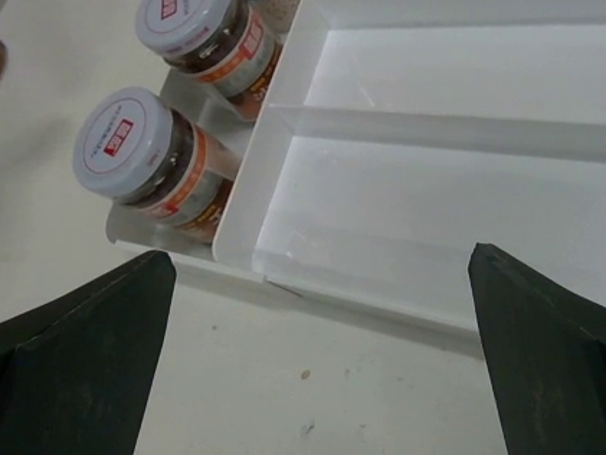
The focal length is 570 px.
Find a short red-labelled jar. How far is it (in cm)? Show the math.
Position in the image: (197, 23)
Edges: (185, 75), (245, 0)
Size in the image = sqrt((245 - 185)^2 + (75 - 0)^2) = 96 px
True size: about 5.6 cm
Depth = focal length * true size / size in the image = 570 * 5.6 / 96 = 33.2 cm
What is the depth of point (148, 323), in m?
0.130
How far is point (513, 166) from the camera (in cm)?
29.5
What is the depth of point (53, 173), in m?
0.477
